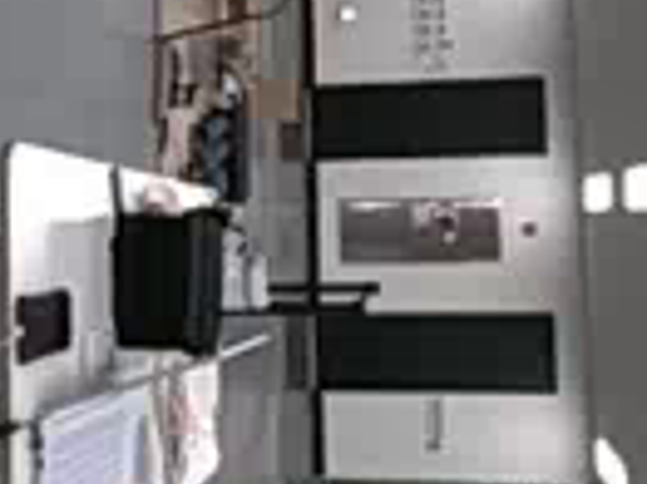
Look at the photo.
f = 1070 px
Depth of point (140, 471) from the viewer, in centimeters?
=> 171.6
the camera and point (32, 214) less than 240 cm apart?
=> Yes
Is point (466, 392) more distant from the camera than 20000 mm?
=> No
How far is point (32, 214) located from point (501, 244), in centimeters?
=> 743.8
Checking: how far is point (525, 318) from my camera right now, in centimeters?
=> 860.9
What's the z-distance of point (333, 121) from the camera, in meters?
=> 8.426
